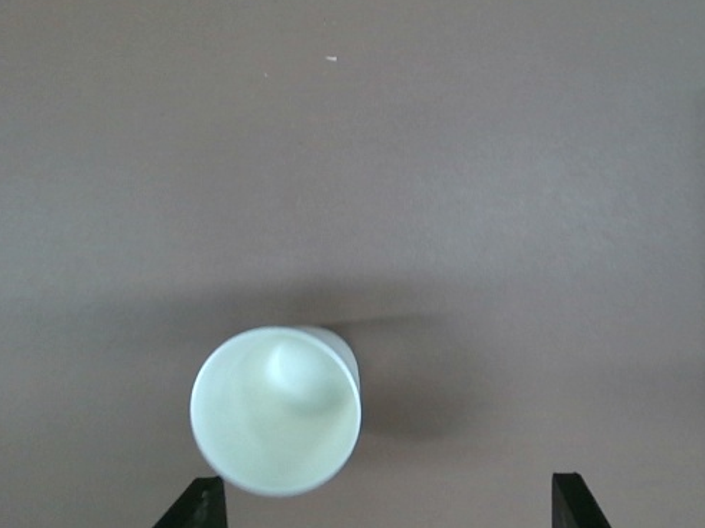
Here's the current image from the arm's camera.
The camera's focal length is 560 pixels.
Where does the white cup sit laterally compared with the fingertips?

7.3 centimetres to the left

What's the approach-axis offset to the white cup from the fingertips?

15.3 centimetres

